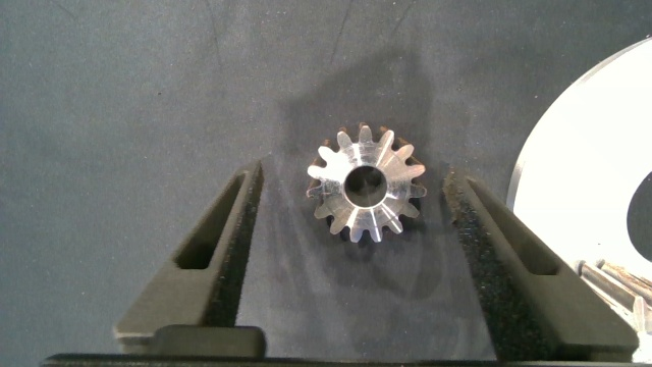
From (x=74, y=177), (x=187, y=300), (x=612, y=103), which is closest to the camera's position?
(x=187, y=300)

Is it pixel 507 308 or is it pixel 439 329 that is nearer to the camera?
pixel 507 308

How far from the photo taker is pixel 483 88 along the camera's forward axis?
0.430 ft

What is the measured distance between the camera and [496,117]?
0.436 feet

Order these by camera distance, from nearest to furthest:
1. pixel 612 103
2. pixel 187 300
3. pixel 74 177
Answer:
pixel 187 300, pixel 612 103, pixel 74 177

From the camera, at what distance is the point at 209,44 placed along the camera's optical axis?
0.134m

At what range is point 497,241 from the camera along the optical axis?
0.087 m

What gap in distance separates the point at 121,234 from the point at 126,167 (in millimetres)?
33

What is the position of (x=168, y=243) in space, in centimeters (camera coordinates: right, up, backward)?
(-7.4, -2.8, -15.5)

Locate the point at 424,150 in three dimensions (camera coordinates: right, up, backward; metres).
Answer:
(0.041, 0.014, -0.138)

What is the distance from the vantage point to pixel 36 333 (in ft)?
0.564

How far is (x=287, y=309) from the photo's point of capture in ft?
0.521

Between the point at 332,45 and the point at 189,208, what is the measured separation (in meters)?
0.094

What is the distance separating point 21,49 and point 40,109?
2.5cm

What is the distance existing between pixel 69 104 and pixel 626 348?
0.650 feet

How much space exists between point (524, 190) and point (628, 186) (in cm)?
4.0

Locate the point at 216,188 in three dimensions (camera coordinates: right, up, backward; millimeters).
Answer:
(-49, -2, -147)

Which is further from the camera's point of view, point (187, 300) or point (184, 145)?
point (184, 145)

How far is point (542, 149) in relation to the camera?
0.130 meters

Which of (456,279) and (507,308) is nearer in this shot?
(507,308)

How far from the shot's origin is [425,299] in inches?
6.03

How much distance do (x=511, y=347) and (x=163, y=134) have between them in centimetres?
14.5

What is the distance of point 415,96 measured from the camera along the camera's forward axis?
133 millimetres
